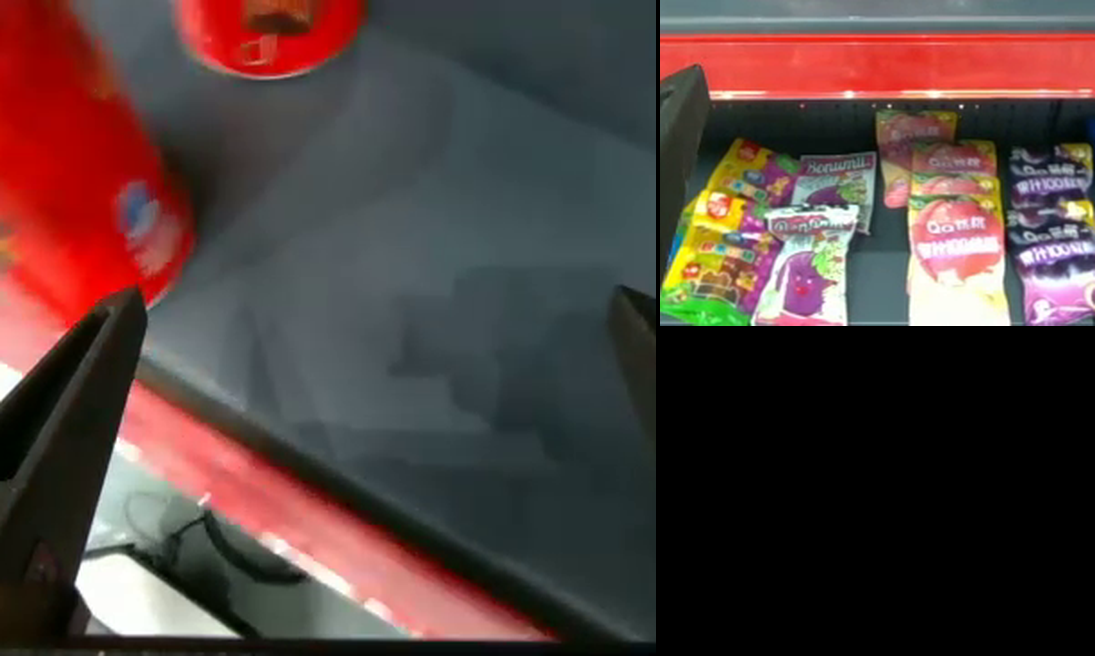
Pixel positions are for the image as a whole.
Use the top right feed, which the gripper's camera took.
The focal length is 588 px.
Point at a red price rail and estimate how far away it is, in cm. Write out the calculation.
Position in the image: (787, 66)
Edges: (790, 35), (790, 98)
Apparent size = 98 - 35 = 63 px
True size ~ 3.8 cm
Distance = focal length * true size / apparent size = 588 * 3.8 / 63 = 35.5 cm
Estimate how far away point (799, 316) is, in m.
0.638
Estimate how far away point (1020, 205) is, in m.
0.744
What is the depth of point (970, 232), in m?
0.693
